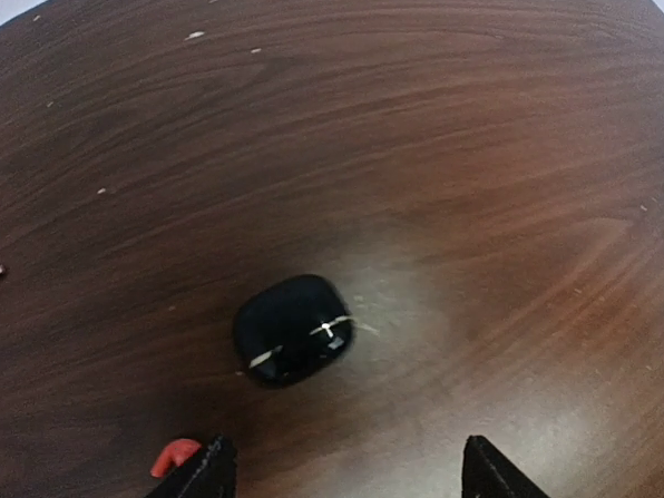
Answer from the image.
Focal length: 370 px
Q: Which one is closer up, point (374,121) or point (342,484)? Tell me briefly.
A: Between point (374,121) and point (342,484), the one more in the foreground is point (342,484).
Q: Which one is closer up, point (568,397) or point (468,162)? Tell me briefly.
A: Between point (568,397) and point (468,162), the one more in the foreground is point (568,397).
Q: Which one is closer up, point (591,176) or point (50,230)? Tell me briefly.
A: Between point (591,176) and point (50,230), the one more in the foreground is point (50,230).
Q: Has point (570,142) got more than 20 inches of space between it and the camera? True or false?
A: False
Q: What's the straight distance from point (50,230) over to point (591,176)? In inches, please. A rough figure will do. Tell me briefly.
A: As the crow flies, point (50,230) to point (591,176) is 15 inches.
